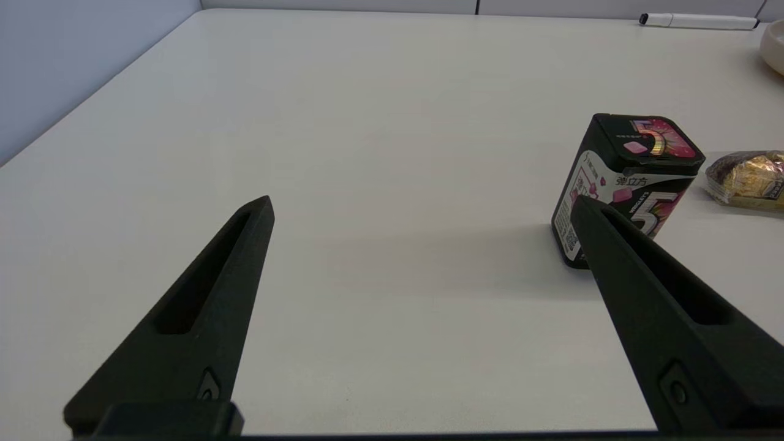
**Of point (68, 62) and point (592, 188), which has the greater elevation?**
Point (592, 188)

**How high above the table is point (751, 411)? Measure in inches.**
4.3 inches

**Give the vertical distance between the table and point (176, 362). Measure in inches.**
4.3 inches

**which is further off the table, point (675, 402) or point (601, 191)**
Point (675, 402)

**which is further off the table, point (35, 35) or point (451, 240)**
Point (35, 35)

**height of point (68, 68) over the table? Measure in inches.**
1.0 inches

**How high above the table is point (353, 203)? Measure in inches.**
0.0 inches

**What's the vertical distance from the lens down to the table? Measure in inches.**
6.8 inches

